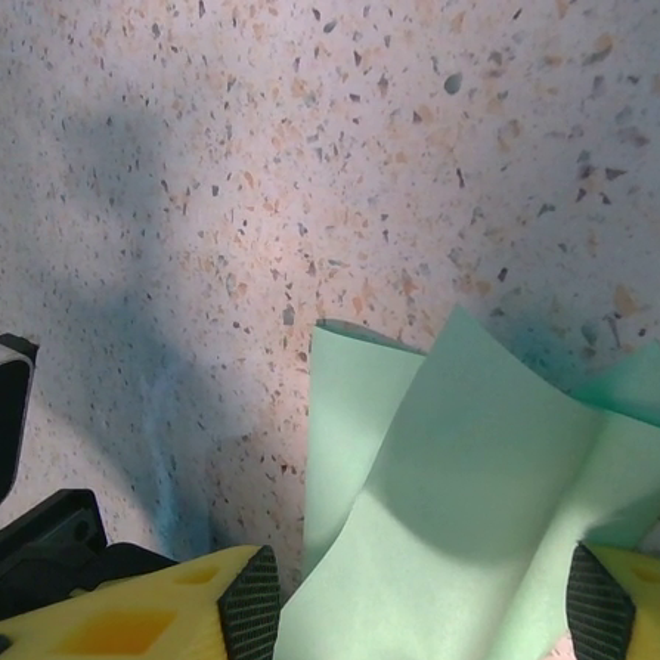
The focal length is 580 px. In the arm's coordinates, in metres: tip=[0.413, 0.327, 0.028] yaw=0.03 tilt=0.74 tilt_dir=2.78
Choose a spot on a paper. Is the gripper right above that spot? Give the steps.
Paper: pixel (461, 476)
Where the gripper would land: (465, 547)
Offset right in the picture ≈ -0.001 m
Offset up in the picture ≈ 0.013 m
Picture right, in the arm's axes = (cos(yaw), sin(yaw)) = (cos(0.03), sin(0.03)) = (1.000, 0.030)
Picture up, in the arm's axes = (-sin(yaw), cos(yaw)) = (-0.030, 1.000)
Move = offset right × picture right + offset up × picture up = -0.001 × (1.000, 0.030) + 0.013 × (-0.030, 1.000) = (-0.001, 0.013) m
Target = tip + move = (0.413, 0.327) + (-0.001, 0.013) = (0.412, 0.340) m
Length of the move = √((-0.001)² + 0.013²) = 0.013 m
Lined up (within 0.02 m)? 0.013 < 0.02, so yes
